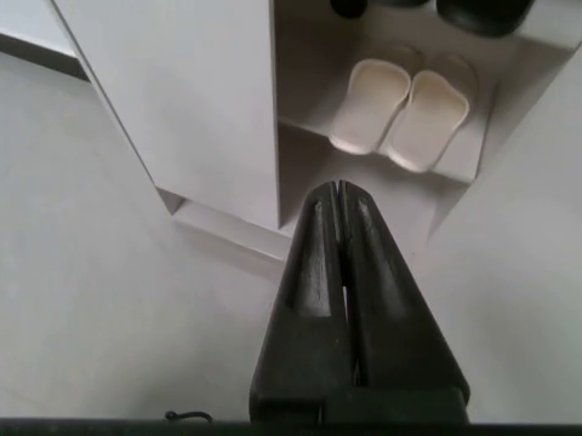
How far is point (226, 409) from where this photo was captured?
69.9cm

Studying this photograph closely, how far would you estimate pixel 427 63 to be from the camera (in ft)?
1.728

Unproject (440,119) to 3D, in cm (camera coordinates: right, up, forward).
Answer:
(18.6, 12.3, 48.2)

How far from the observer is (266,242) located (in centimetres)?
79.4

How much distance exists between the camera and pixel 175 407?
2.314 feet

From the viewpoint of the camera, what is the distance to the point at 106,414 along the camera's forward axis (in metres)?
0.708

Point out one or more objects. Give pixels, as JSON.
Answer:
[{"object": "black slippers", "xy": [484, 12]}, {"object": "white slippers", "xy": [401, 108]}]

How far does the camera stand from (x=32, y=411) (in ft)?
2.339

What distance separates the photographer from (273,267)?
80.0 centimetres

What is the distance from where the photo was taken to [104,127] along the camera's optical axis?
0.952 metres
